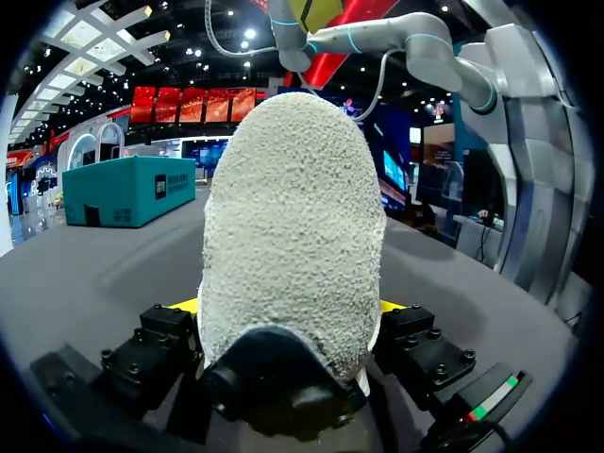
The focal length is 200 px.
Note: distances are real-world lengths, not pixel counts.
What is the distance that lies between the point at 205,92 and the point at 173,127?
1.373m

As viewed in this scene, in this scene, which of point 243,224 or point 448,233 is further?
point 448,233

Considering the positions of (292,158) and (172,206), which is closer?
(292,158)

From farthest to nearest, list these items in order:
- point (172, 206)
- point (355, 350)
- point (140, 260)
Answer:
point (172, 206)
point (140, 260)
point (355, 350)

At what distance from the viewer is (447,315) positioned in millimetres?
130

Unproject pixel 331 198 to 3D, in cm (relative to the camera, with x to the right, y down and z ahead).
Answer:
(1.0, -0.8, 5.4)

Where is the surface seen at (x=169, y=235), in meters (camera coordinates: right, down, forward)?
(-0.212, 0.016, 0.288)

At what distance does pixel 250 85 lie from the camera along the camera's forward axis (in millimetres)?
4568

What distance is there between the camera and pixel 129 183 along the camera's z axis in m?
0.274

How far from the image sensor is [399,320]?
0.063 metres

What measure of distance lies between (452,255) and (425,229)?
3.781m

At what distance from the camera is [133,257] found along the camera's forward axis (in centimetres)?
19.8

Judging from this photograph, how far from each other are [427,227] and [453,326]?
13.498 feet

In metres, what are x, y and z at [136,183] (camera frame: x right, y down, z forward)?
(-0.300, -0.080, 0.283)

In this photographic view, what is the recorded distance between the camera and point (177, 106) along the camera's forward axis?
4203 millimetres

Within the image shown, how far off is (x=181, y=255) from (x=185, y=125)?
5.943 metres

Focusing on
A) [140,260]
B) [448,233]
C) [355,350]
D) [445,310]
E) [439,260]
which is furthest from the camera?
[448,233]

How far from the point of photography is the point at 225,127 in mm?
4941

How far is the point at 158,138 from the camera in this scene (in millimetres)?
4317

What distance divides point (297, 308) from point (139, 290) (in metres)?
0.181

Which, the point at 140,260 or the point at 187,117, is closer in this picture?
the point at 140,260

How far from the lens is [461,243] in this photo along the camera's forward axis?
84.3 cm

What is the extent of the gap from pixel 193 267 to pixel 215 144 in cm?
587.6
